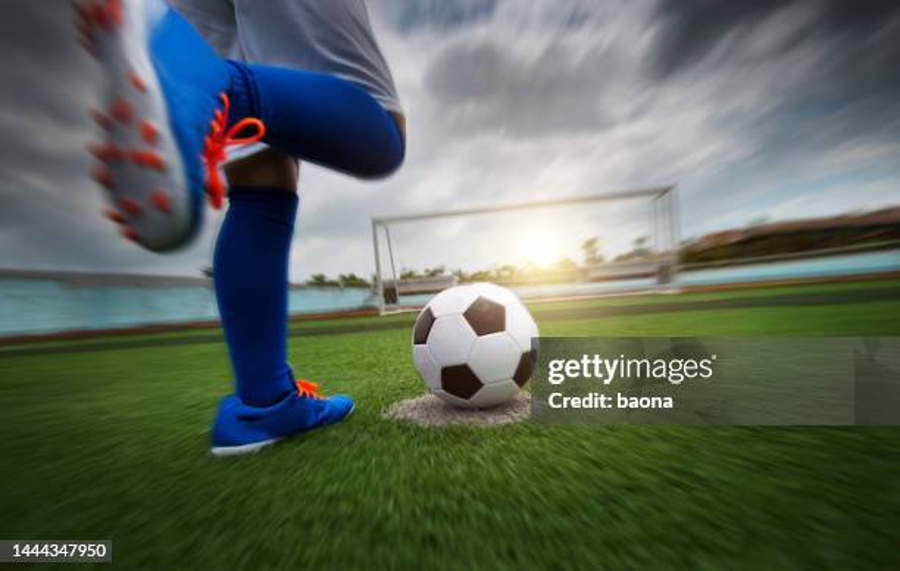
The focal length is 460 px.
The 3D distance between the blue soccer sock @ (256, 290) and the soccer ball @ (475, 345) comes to 38.4cm.
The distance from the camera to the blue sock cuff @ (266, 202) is 74.3cm.
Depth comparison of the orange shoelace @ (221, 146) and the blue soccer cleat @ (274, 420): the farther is the blue soccer cleat.
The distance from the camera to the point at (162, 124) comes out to 45.3cm.
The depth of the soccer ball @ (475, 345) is 84.7cm.
